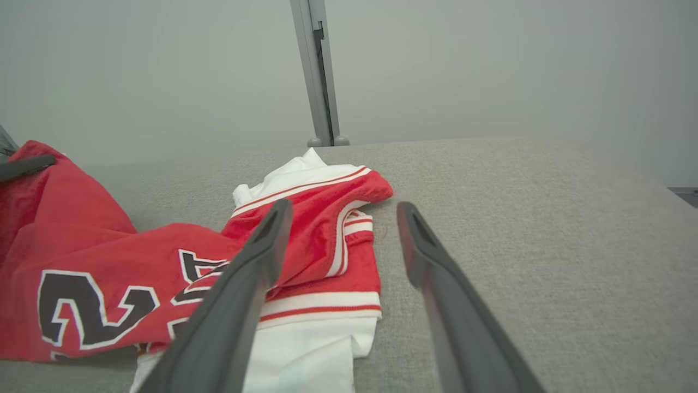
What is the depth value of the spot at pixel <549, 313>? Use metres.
about 0.168 m

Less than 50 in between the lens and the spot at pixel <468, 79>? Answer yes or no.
yes

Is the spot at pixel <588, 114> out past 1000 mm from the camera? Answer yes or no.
no

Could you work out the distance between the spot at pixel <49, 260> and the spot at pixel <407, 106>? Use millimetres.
about 612 mm

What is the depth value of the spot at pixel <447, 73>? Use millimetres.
about 565 mm

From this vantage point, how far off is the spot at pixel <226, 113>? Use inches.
about 26.3 in

